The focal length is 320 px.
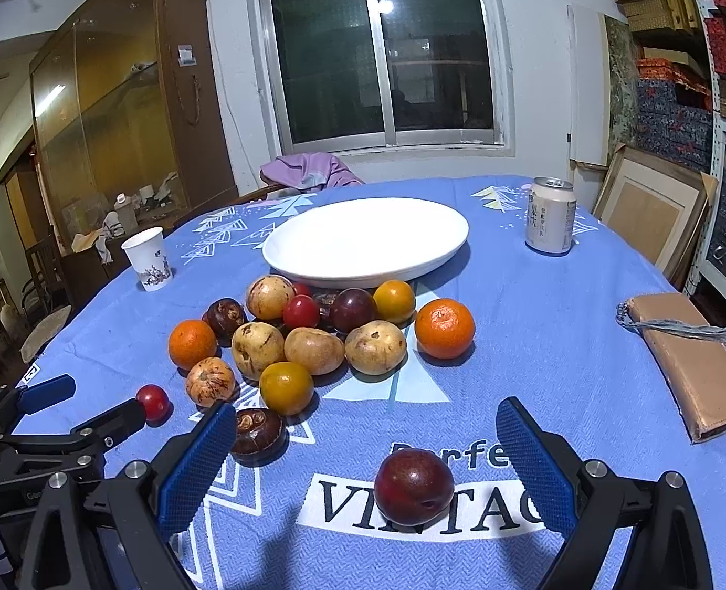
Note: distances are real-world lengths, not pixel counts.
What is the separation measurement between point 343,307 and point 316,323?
2.8 cm

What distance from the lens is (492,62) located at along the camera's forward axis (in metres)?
1.154

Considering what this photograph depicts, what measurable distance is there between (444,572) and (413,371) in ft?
0.483

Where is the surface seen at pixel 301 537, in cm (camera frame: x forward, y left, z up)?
(13.3, 3.3, -12.7)

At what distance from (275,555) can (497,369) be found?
194mm

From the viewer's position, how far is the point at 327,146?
1.551 m

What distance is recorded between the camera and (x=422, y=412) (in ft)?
0.661

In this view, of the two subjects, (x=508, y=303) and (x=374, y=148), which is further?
(x=374, y=148)

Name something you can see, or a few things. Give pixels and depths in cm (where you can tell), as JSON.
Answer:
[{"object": "paper cup", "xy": [148, 260], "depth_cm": 40.5}, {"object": "dark red plum", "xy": [413, 486], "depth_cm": 12.6}, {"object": "drink can", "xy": [550, 215], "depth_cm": 33.6}, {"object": "empty white plate", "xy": [366, 239], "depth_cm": 44.5}, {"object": "dark brown fruit", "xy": [257, 434], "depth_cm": 17.6}, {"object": "brown wallet", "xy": [692, 357]}]

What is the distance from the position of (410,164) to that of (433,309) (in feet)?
4.446

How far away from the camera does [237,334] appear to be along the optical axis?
0.232m

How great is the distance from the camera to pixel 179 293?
1.335 feet

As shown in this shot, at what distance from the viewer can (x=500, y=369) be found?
22.2cm

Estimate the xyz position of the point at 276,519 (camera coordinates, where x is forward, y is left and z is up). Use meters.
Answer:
(0.143, 0.049, -0.123)

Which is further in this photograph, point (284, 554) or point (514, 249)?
point (514, 249)

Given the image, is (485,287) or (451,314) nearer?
(451,314)

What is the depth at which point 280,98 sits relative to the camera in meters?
1.415

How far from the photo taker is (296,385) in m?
0.200
